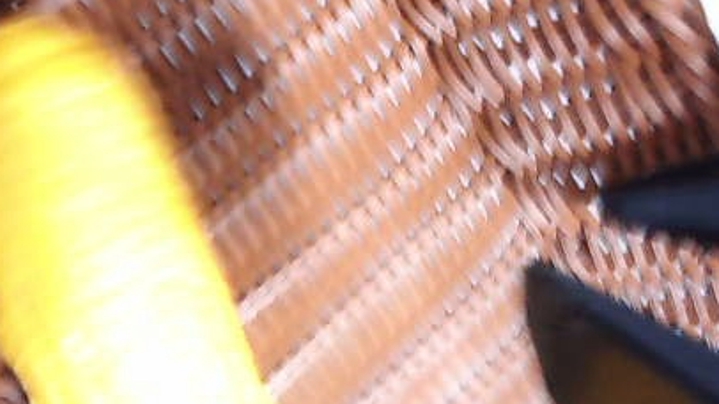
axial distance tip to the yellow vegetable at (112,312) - 56 mm
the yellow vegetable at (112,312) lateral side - left
